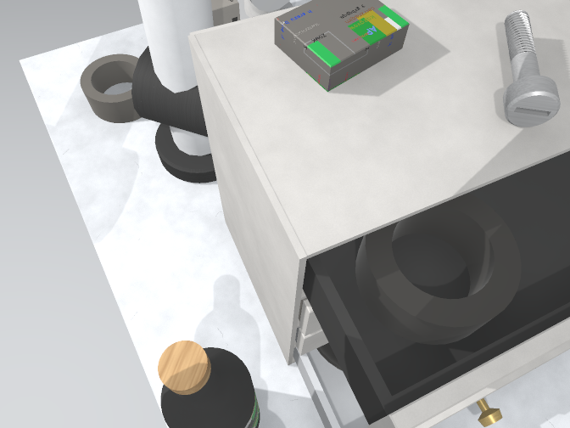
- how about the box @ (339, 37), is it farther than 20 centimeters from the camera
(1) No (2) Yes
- 2
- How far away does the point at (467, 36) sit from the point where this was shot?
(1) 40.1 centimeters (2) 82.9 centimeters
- 1
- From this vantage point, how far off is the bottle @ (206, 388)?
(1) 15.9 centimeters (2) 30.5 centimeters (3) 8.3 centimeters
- 2
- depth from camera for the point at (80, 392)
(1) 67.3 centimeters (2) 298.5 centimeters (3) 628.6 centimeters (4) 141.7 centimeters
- 4
